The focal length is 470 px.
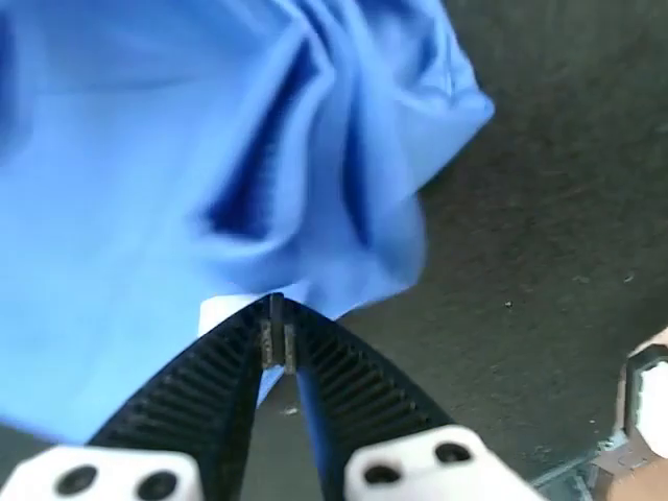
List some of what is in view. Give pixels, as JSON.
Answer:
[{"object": "small white tag", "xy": [224, 309]}]

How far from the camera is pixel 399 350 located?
0.575 ft

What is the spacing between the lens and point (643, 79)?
0.425 ft

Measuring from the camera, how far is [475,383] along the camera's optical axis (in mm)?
181

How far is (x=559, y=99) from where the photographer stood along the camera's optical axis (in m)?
0.132

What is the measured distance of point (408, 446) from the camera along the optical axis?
79 mm

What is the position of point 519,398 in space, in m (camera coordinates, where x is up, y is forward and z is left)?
(-0.060, 0.185, -0.076)

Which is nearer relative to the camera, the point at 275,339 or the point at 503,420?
the point at 275,339

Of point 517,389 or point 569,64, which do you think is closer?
point 569,64

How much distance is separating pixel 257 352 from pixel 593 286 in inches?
4.64

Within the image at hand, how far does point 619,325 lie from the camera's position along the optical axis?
0.551ft

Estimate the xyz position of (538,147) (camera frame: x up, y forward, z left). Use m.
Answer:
(0.028, 0.139, -0.063)

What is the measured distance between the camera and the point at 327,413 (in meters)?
0.090

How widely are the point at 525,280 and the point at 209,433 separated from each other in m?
0.119

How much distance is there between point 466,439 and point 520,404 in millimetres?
122

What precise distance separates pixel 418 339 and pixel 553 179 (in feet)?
0.232

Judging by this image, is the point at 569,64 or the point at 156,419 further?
the point at 569,64

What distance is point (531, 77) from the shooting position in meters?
0.130
